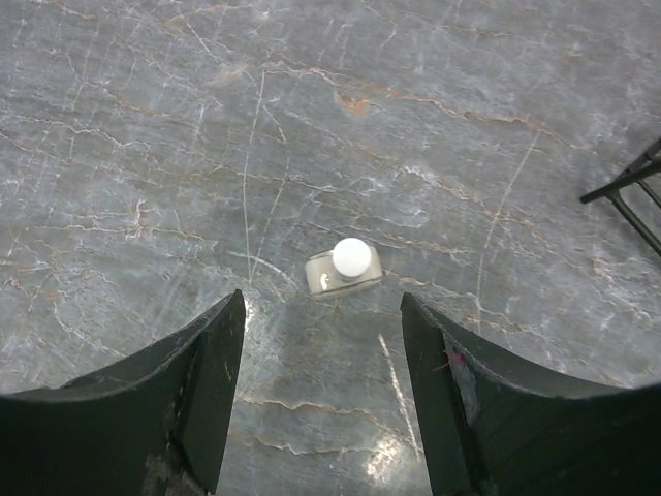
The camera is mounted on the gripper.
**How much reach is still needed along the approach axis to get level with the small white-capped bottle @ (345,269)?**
15 mm

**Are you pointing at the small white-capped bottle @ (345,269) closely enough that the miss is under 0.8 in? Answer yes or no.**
yes

